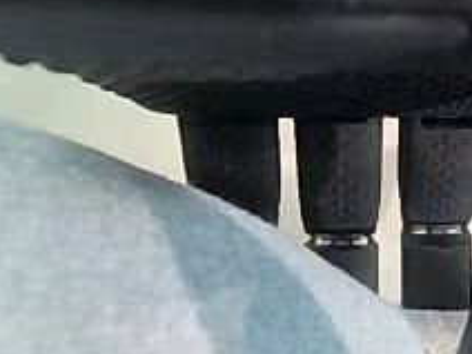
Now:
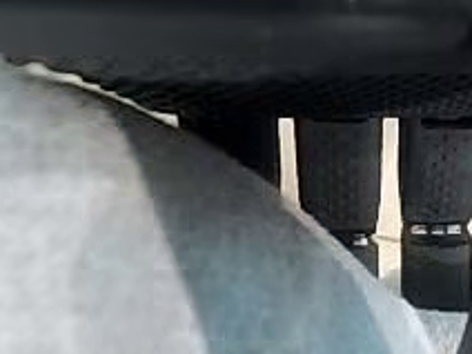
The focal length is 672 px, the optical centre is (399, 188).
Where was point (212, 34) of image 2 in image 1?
on the gripper
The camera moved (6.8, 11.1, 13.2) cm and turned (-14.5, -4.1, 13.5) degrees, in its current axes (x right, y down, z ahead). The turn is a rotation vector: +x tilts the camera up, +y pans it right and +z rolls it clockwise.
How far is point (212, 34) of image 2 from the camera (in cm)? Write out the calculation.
Same point in image 1: it moves with the camera, so can't triangulate
Estimated depth ≈ 6.1 cm
